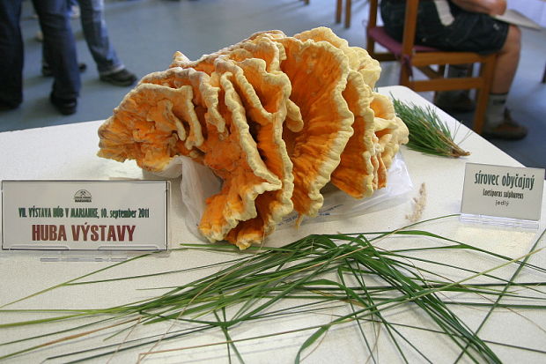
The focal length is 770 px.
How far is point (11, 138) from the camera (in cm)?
318.4
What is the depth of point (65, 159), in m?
3.069
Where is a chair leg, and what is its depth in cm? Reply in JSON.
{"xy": [483, 93], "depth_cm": 414.4}
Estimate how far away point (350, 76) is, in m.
2.600
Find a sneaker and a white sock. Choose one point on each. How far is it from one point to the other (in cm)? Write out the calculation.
Sneaker: pixel (505, 130), depth ≈ 425.9 cm
White sock: pixel (496, 109), depth ≈ 422.9 cm
Offset in the image plane ≈ 12.6 cm
Depth offset = 425.9 − 422.9 = 3.0 cm
Distance = √(offset in the image plane² + depth offset²) = √(12.6² + 3.0²) = 13.0 cm
